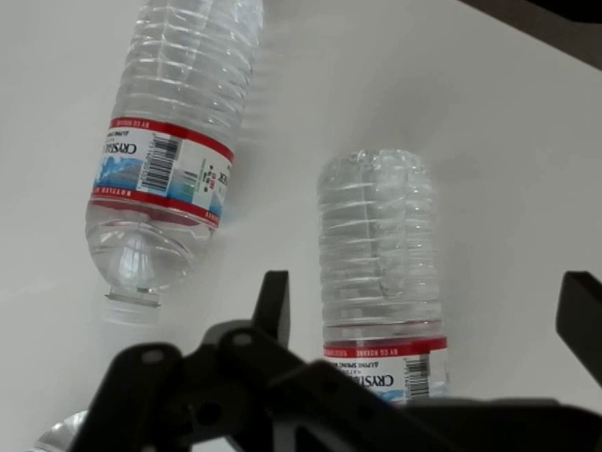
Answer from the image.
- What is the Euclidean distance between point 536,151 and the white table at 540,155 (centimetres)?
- 0.3 centimeters
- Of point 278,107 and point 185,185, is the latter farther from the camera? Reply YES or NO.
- NO
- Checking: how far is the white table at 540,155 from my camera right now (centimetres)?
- 31.9 centimeters
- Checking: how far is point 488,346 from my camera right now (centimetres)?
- 29.5 centimeters
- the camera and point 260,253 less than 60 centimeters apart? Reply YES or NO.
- YES
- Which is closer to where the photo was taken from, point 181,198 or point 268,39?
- point 181,198
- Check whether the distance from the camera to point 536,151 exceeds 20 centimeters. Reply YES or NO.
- YES
